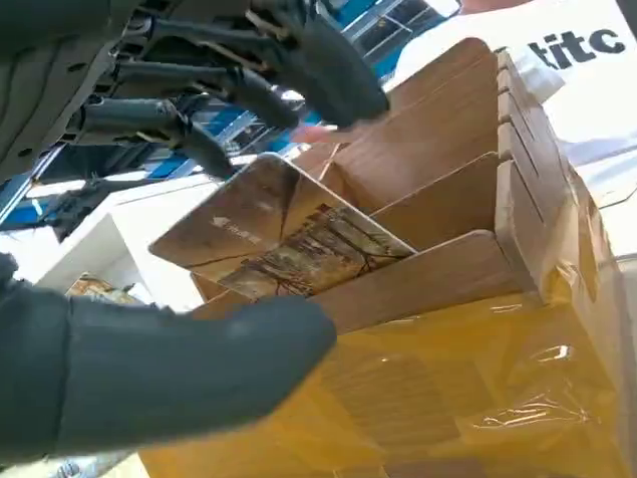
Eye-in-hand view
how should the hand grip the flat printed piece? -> Pinch it lightly by its edges between thumb and fingers so it doesn't bend or get scuffed.
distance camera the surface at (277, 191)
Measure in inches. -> ~3.7in
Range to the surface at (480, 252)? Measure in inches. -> ~3.9in
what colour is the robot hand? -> The robot hand is dark grey, close to black.
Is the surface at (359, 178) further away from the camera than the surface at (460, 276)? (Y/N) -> Y
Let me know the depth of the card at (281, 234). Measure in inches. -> ~4.2in
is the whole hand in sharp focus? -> No, the nearest parts are blurry.
